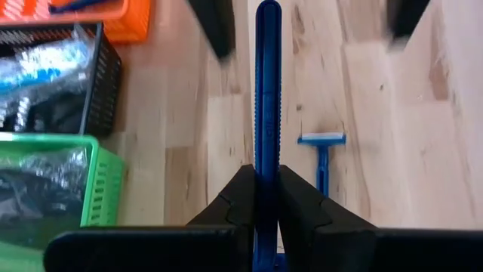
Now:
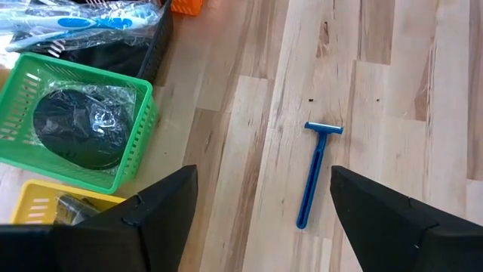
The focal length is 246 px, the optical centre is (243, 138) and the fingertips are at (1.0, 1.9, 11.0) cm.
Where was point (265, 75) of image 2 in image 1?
[238, 90]
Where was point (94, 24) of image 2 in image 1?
[16, 84]
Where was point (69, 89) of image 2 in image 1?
[1, 169]
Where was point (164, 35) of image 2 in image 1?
[111, 73]
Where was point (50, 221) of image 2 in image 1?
out of view
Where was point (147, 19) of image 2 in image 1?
[77, 61]
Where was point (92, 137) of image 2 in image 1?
[46, 215]
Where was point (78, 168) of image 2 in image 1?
[40, 255]
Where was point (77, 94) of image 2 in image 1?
[13, 174]
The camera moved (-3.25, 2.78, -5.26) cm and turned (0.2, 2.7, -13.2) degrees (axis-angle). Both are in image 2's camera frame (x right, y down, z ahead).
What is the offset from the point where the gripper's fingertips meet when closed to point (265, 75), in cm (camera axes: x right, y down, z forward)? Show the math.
In image 1: (238, 90)
Lens distortion: small
Corrected for the turn = (238, 90) rotated by (-0.2, -2.7, 13.2) degrees = (238, 90)
Shift in x = 238 - 265 = -27 px
Pixels from centre = 238 - 243 = -5 px
Depth = (focal length * move right - pixels from centre * move ahead) / shift = (246 * (-3.25) - (-5) * (-5.26)) / (-27) = (-799.5 - 26.3) / (-27) = -825.8 / (-27) = 30.6 cm
Right of the camera = (x - centre x) * depth / focal length = (265 - 243) * 30.6 / 246 = 2.7 cm
Down from the camera = (y - centre y) * depth / focal length = (75 - 138) * 30.6 / 246 = -7.8 cm
From the fingertips = (right, down, depth) - fingertips = (2.7, -7.8, 30.6) - (1.0, 1.9, 11.0) = (1.7, -9.7, 19.6) cm
Between the fingers? no
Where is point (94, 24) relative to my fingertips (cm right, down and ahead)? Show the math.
In image 1: (16, 84)
Lens distortion: small
Corrected for the turn = (16, 84) rotated by (-0.2, -2.7, 13.2) degrees = (13, 29)
Shift in x = 13 - 94 = -81 px
Pixels from centre = 13 - 243 = -230 px
Depth = (focal length * move right - pixels from centre * move ahead) / shift = (246 * (-3.25) - (-230) * (-5.26)) / (-81) = (-799.5 - 1209.8) / (-81) = -2009.3 / (-81) = 24.8 cm
Right of the camera ~ -15.2 cm
Down from the camera ~ -11.6 cm
From the fingertips = (right, down, depth) - fingertips = (-15.2, -11.6, 24.8) - (1.0, 1.9, 11.0) = (-16.2, -13.5, 13.8) cm
Between the fingers? no
